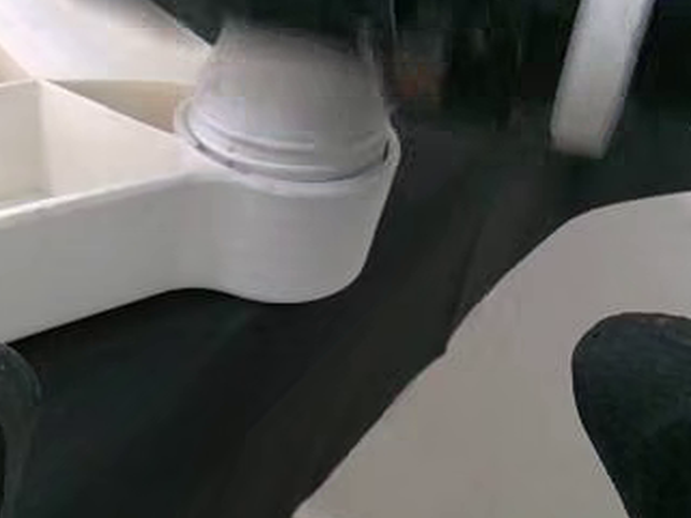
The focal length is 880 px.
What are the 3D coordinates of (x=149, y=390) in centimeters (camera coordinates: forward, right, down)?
(19.5, -4.4, 3.0)

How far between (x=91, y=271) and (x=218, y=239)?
0.03m

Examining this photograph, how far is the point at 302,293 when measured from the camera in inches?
8.92

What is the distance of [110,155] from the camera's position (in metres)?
0.22

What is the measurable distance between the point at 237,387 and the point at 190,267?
32mm

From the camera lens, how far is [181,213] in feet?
0.67

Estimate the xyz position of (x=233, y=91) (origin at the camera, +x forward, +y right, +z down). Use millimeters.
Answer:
(192, -25, -37)

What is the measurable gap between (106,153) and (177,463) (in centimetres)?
8.1

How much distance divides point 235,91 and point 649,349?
123mm

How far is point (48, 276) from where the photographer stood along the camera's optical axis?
0.18 m

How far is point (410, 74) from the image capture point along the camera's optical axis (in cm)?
17.8

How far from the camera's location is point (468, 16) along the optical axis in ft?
0.52

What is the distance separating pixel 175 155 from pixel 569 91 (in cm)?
9.4

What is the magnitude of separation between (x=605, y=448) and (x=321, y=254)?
0.431ft

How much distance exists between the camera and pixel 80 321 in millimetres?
204

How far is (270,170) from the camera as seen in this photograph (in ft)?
0.65

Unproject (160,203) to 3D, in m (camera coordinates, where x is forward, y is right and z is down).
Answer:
(0.196, -0.042, -0.013)

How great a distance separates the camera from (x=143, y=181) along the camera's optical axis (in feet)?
0.63
